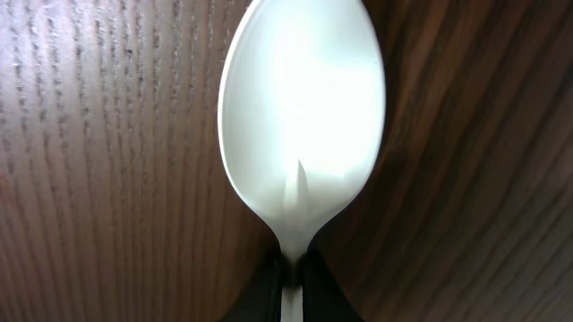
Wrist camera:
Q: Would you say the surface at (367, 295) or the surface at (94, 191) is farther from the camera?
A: the surface at (367, 295)
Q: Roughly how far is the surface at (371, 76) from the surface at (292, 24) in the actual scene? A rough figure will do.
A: 2 cm
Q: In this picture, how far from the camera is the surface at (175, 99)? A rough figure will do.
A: 7 cm
